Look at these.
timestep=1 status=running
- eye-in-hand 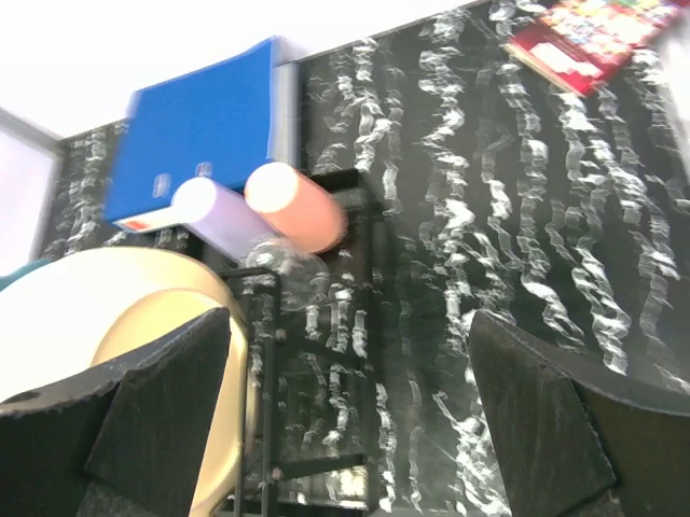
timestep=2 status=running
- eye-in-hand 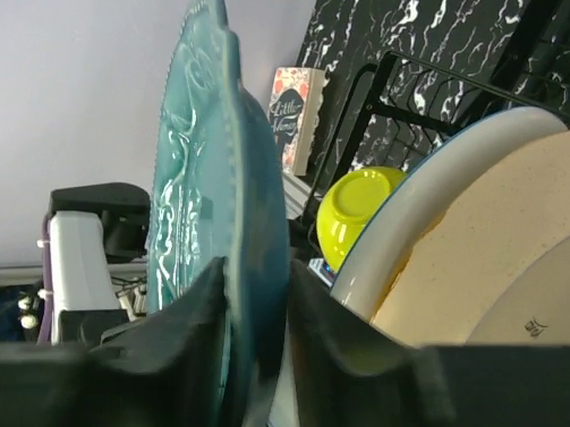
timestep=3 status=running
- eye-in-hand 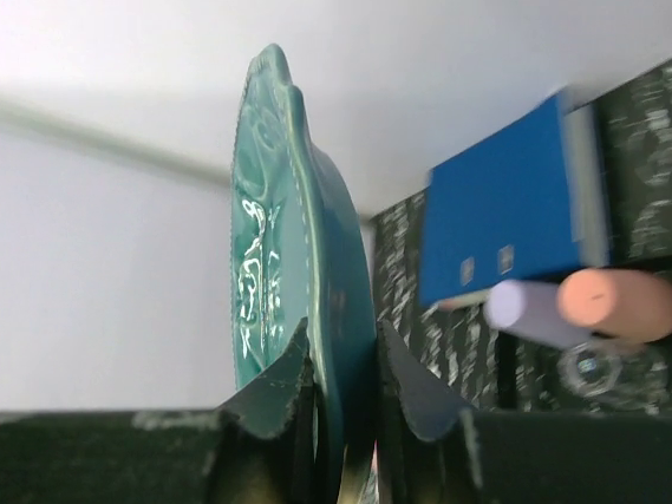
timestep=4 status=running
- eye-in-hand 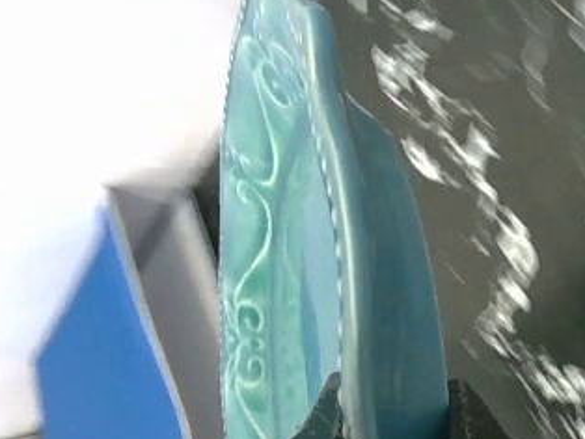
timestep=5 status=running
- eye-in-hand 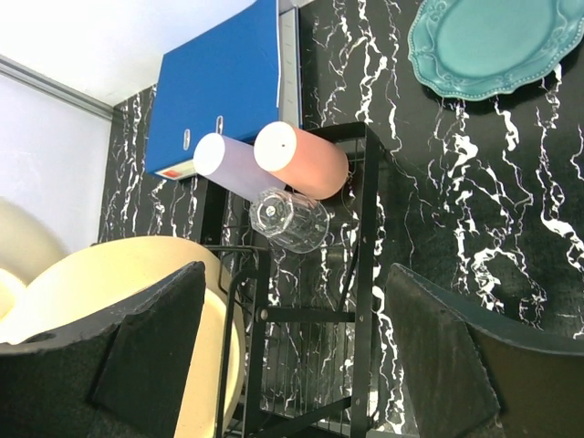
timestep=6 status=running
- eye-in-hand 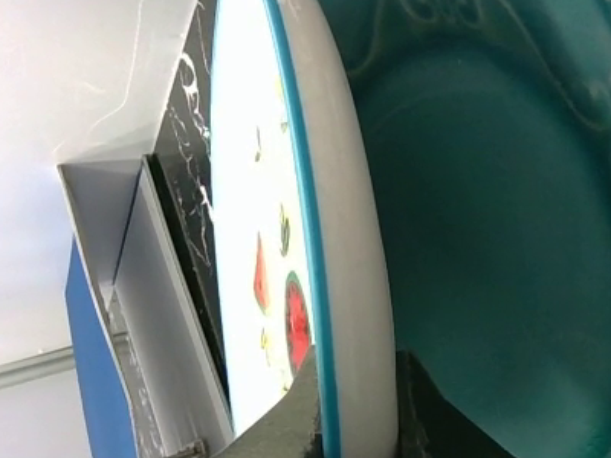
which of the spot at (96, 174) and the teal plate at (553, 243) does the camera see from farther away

The spot at (96, 174)

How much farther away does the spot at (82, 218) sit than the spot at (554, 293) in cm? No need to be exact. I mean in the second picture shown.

27 cm

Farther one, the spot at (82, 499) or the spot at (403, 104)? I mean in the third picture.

The spot at (403, 104)

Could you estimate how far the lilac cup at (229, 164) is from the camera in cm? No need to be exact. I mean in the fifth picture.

48 cm

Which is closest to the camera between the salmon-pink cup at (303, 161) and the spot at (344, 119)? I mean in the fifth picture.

The salmon-pink cup at (303, 161)

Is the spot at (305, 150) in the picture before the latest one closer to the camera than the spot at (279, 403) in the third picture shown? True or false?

False

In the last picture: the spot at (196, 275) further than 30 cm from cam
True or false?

True

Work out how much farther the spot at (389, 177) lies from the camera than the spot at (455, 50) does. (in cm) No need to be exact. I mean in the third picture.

37 cm

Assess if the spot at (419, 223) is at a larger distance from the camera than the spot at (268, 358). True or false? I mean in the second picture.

True

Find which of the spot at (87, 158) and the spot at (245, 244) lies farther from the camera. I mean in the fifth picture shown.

The spot at (87, 158)

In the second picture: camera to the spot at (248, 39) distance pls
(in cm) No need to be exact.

83 cm

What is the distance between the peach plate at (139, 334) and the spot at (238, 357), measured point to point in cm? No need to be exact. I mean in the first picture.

7 cm

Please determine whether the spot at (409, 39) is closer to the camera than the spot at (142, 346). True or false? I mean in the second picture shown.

False

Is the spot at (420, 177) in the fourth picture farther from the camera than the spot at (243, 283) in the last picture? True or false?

True

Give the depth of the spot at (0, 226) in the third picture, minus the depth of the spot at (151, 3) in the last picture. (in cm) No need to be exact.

48 cm

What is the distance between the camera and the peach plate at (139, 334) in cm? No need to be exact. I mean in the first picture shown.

24 cm

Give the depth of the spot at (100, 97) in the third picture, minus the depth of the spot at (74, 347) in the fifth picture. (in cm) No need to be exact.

73 cm

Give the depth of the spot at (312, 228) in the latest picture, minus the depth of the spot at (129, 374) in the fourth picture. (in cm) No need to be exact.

-46 cm

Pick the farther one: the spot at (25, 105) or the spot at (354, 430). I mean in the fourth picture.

The spot at (25, 105)

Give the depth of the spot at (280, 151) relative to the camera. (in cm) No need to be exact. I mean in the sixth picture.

20 cm

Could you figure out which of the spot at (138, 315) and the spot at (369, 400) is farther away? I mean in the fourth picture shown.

The spot at (138, 315)

